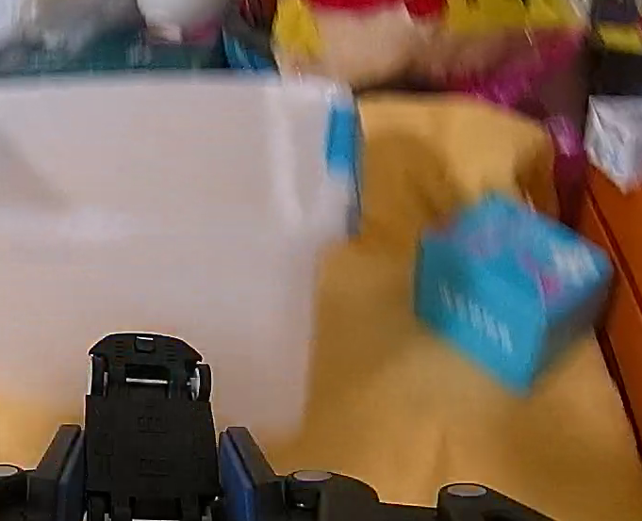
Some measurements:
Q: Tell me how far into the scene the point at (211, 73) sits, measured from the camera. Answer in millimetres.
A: 633 mm.
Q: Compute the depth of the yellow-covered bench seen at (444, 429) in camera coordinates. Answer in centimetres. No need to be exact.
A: 38 cm.
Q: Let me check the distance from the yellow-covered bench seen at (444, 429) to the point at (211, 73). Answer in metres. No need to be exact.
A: 0.40 m.
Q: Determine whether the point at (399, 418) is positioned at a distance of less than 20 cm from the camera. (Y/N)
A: N.
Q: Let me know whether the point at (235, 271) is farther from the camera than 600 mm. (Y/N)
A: N.
